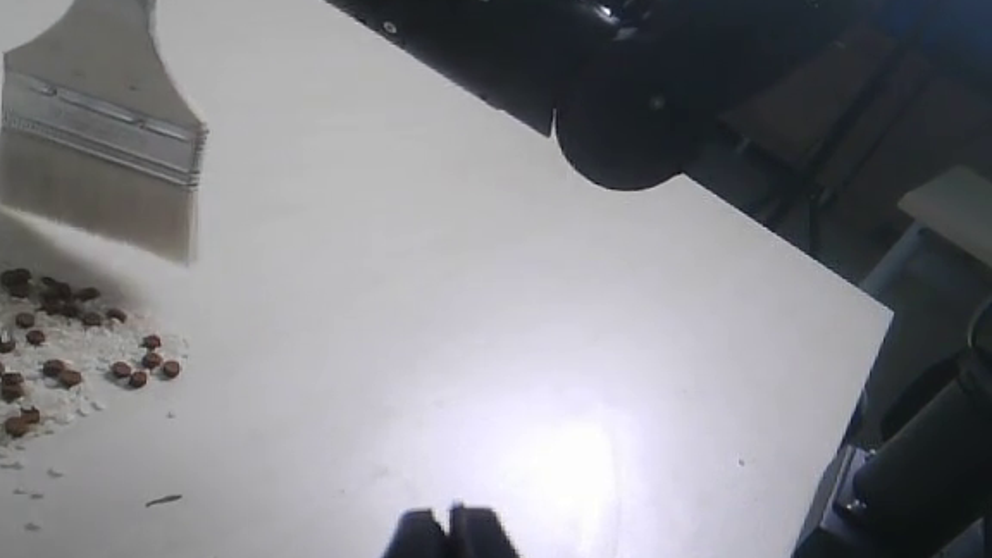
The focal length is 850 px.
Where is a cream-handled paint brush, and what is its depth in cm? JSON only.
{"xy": [102, 142], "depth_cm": 38.5}
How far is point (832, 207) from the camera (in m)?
2.982
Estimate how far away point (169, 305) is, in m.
0.406
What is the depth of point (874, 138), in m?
2.845
